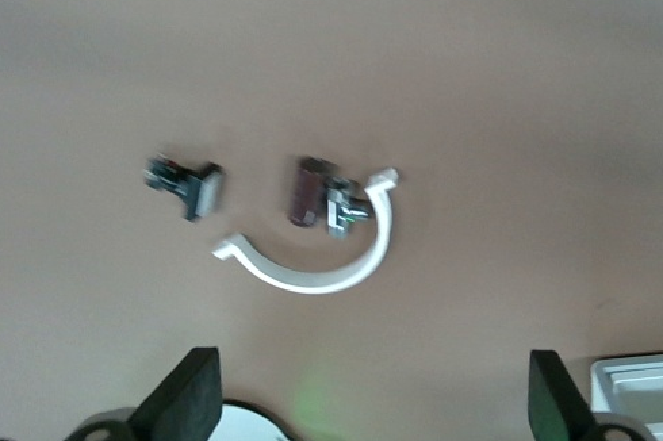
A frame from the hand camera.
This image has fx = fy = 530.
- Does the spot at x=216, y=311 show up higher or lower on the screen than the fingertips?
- higher
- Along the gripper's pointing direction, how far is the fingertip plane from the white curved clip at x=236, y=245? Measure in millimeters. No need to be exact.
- 351 mm
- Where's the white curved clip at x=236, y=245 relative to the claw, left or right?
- left
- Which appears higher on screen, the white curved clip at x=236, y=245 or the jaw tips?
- the white curved clip at x=236, y=245
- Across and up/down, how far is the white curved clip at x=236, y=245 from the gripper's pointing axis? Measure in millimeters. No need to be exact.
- left by 160 mm / down by 33 mm
